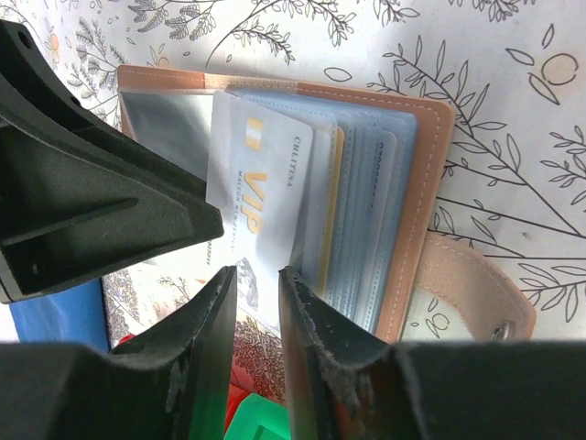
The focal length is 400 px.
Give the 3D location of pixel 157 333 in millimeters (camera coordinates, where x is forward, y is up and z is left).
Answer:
(82, -24, 29)

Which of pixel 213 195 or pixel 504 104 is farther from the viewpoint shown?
pixel 213 195

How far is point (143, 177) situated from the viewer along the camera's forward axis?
5.71 inches

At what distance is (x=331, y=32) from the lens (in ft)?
0.453

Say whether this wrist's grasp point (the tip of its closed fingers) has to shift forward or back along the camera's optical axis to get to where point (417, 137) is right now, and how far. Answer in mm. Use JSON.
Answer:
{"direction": "back", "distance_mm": 23}

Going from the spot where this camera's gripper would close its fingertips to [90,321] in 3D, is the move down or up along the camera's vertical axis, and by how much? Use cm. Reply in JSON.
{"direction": "down", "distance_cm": 7.1}

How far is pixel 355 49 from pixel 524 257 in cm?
8.3

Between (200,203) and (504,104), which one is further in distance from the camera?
(200,203)

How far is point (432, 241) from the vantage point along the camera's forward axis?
0.134 m

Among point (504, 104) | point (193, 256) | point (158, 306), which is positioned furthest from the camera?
point (158, 306)

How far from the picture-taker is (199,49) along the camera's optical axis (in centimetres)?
18.1

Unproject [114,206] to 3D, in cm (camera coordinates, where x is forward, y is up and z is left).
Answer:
(14.5, 0.5, 6.8)

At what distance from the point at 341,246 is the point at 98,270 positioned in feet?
0.299

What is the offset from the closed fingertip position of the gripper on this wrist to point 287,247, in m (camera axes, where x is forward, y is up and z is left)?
(0.001, 0.010, -0.012)

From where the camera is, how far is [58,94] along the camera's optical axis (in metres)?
0.158

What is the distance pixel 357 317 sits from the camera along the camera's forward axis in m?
0.152

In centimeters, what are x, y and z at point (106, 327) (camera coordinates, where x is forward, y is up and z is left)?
(35.5, -10.1, 17.5)

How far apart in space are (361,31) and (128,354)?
4.67 inches

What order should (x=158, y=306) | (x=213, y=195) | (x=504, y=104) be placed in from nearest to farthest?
1. (x=504, y=104)
2. (x=213, y=195)
3. (x=158, y=306)

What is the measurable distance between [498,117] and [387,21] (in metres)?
0.045

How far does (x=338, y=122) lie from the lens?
124 mm

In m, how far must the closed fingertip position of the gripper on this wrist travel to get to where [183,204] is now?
0.039

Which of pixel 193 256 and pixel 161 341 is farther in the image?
pixel 193 256

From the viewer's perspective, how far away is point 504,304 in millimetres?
117

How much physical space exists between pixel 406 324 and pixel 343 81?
0.299ft

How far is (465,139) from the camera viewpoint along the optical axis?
0.121 m
